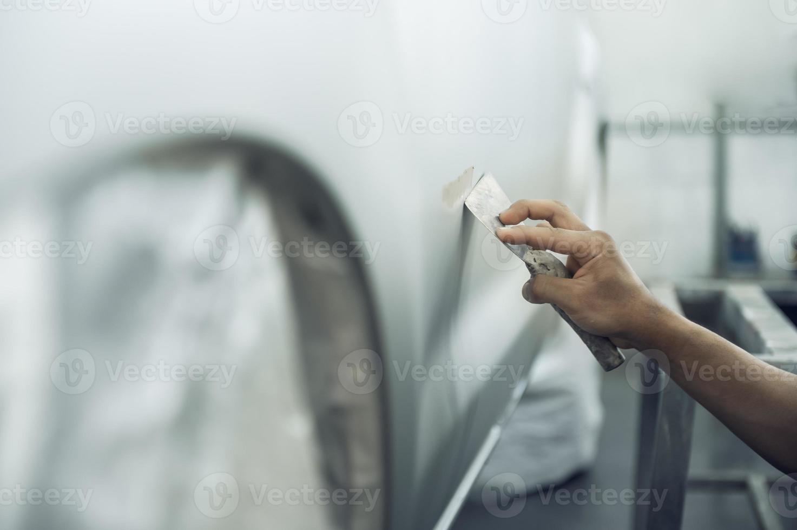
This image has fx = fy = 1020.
length estimate for the putty knife:
0.19 m
